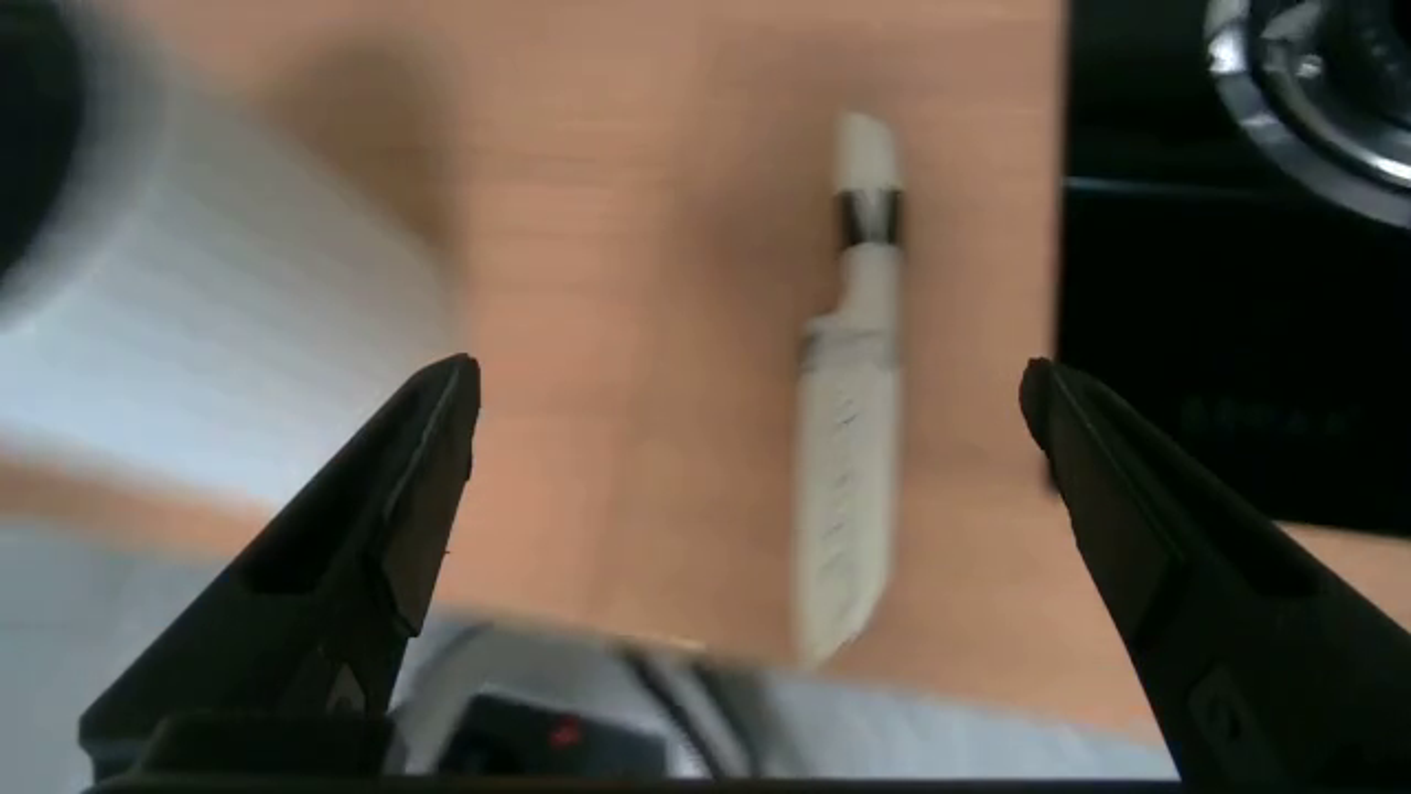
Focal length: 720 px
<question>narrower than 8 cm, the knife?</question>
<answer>Yes</answer>
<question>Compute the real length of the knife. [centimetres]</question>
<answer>26.2 cm</answer>
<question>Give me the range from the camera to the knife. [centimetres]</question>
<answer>32.6 cm</answer>
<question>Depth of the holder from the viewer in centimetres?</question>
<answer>23.2 cm</answer>
